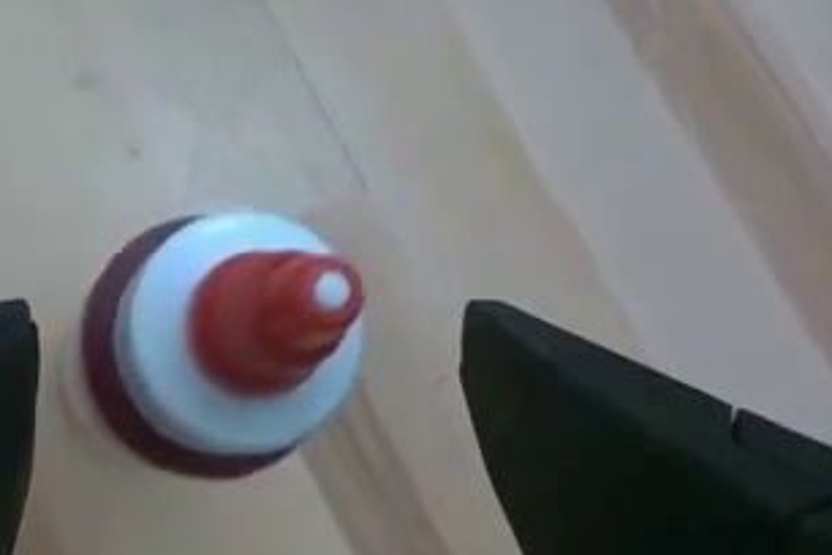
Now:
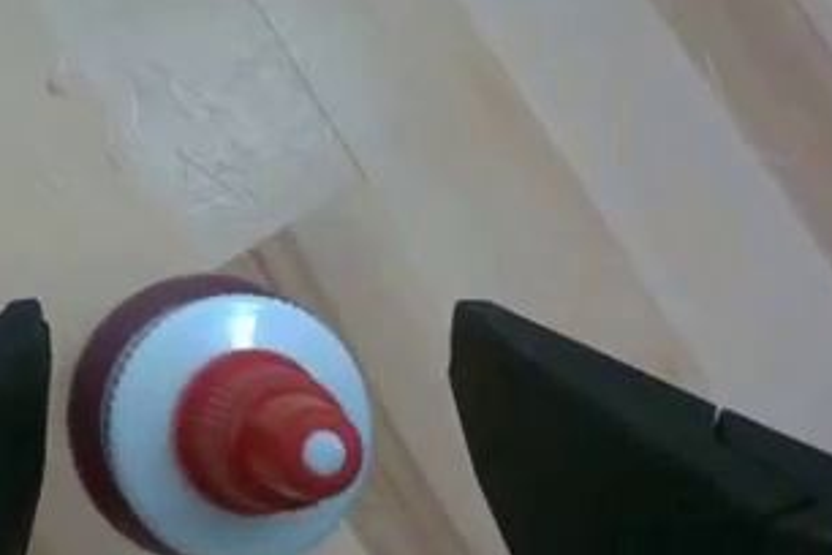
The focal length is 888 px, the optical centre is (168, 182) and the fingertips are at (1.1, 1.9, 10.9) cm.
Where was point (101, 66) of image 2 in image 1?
[125, 67]
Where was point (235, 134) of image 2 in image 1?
[248, 138]
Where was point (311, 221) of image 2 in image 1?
[314, 220]
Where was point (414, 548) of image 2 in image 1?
[386, 531]
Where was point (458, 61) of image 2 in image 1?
[458, 90]
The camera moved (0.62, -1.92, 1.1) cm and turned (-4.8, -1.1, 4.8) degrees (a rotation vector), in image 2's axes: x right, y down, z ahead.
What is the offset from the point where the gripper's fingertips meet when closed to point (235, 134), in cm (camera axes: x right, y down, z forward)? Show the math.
Match in image 1: (248, 138)
Lens distortion: small
Corrected for the turn = (248, 138) rotated by (4.8, 1.1, -4.8) degrees = (259, 56)
Shift in y = 56 - 134 = -78 px
Pixels from centre = 56 - 182 = -126 px
Depth = (focal length * move down - pixels from centre * move ahead) / shift = (888 * (-1.92) - (-126) * 1.1) / (-78) = (-1704.96 - (-138.6)) / (-78) = -1566.36 / (-78) = 20.1 cm
Right of the camera = (x - centre x) * depth / focal length = (235 - 168) * 20.1 / 888 = 1.5 cm
Down from the camera = (y - centre y) * depth / focal length = (134 - 182) * 20.1 / 888 = -1.1 cm
Offset = (right, down, depth) - fingertips = (1.5, -1.1, 20.1) - (1.1, 1.9, 10.9) = (0.4, -3.0, 9.2) cm
Between the fingers? no
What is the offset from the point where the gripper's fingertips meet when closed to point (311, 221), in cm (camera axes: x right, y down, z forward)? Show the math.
Match in image 1: (314, 220)
Lens distortion: small
Corrected for the turn = (314, 220) rotated by (4.8, 1.1, -4.8) degrees = (331, 133)
Shift in y = 133 - 221 = -88 px
Pixels from centre = 133 - 182 = -49 px
Depth = (focal length * move down - pixels from centre * move ahead) / shift = (888 * (-1.92) - (-49) * 1.1) / (-88) = (-1704.96 - (-53.9)) / (-88) = -1651.06 / (-88) = 18.8 cm
Right of the camera = (x - centre x) * depth / focal length = (311 - 168) * 18.8 / 888 = 3.0 cm
Down from the camera = (y - centre y) * depth / focal length = (221 - 182) * 18.8 / 888 = 0.8 cm
Offset = (right, down, depth) - fingertips = (3.0, 0.8, 18.8) - (1.1, 1.9, 10.9) = (1.9, -1.1, 7.9) cm
Between the fingers? no
